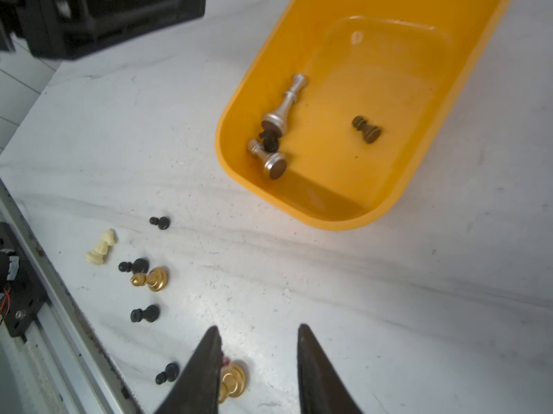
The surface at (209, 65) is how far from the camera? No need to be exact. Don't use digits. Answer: Thirty-three centimetres.
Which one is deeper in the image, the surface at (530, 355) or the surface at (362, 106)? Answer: The surface at (362, 106).
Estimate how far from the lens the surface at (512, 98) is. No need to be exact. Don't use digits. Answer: Twenty-two centimetres.
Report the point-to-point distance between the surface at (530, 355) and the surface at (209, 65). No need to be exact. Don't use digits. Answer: Forty-three centimetres.
